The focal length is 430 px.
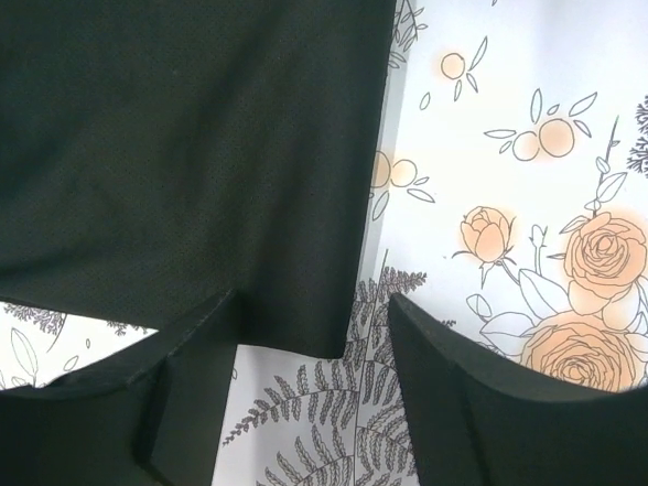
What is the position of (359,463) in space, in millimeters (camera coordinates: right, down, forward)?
(13, 81, 158)

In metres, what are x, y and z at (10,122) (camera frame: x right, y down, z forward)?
(-0.117, -0.045, 0.158)

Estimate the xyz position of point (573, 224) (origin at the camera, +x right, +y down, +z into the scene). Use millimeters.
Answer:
(84, -6, 146)

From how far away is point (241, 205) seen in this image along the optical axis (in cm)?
15.3

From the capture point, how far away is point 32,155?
0.158m

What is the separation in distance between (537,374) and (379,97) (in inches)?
4.00

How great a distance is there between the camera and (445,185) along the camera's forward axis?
0.488 feet

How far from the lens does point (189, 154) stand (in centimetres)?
15.4

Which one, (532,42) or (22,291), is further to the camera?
(22,291)

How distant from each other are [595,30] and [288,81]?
102mm

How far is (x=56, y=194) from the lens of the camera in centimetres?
15.8

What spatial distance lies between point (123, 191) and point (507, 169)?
0.136 meters

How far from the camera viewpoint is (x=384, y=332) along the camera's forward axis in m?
0.154

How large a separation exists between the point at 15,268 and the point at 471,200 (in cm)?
17.1

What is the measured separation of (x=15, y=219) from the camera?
6.32 inches

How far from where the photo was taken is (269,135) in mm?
150

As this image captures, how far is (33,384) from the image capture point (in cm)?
16.8

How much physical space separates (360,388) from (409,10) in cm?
13.2

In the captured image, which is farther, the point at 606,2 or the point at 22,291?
the point at 22,291

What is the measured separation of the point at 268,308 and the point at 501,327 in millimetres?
82

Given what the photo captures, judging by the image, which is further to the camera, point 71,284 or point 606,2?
point 71,284
